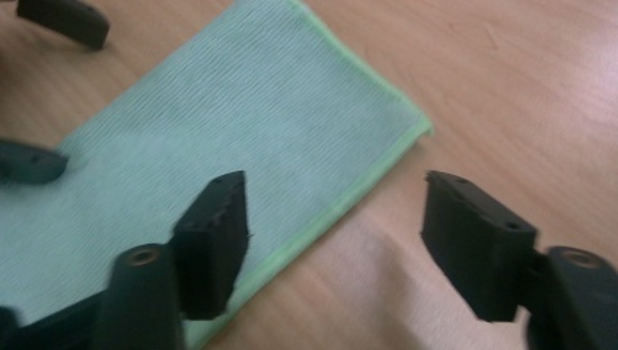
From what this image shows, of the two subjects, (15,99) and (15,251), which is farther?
(15,99)

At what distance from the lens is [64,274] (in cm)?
12.9

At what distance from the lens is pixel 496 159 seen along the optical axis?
149 mm

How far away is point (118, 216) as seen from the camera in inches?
5.43

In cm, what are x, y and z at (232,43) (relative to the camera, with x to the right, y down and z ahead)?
(-3.8, -6.5, 15.6)

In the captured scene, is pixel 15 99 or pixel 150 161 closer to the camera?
pixel 150 161

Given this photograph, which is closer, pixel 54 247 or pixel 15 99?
pixel 54 247

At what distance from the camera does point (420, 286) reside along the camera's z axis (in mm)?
125

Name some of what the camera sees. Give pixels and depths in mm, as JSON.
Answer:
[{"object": "cloth", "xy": [217, 139], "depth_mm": 151}]

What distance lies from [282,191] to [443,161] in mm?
78

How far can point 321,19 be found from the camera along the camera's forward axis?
19.9cm

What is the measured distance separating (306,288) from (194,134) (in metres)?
0.09

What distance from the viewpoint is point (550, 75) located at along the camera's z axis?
0.17 metres

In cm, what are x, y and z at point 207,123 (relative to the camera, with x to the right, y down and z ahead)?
(-4.9, -2.5, 15.3)

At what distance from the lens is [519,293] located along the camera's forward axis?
7.1cm

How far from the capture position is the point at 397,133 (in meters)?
0.15

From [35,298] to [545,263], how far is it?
164 mm
